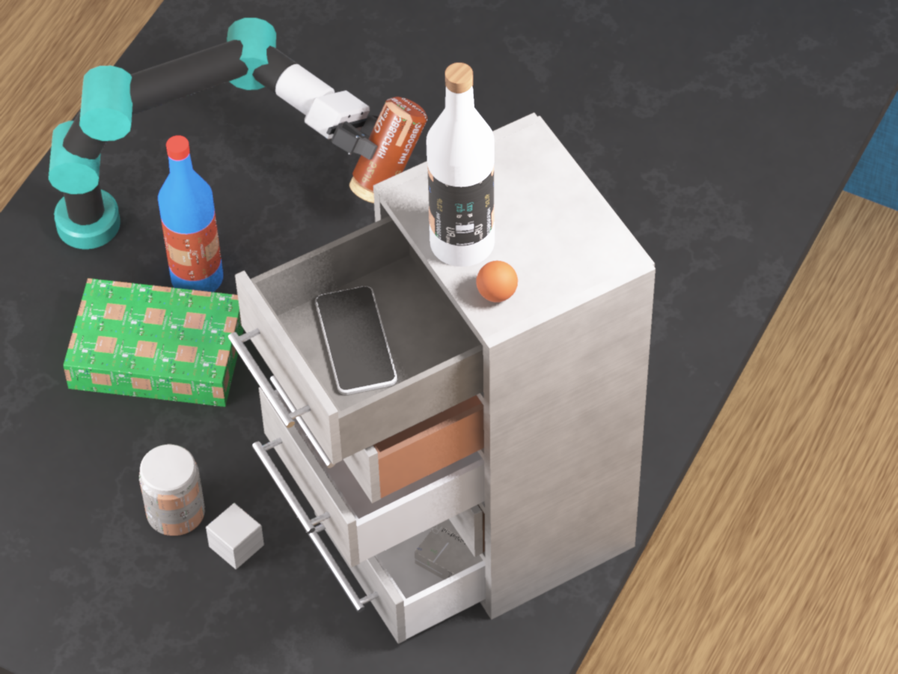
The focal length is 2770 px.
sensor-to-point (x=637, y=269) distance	10.7 ft
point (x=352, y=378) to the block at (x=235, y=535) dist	1.6 ft
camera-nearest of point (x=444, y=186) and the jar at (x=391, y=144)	point (x=444, y=186)
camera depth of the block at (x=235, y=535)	12.2 ft
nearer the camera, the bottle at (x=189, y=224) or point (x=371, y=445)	point (x=371, y=445)
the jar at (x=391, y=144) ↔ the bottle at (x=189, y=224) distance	1.0 ft
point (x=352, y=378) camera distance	10.8 ft
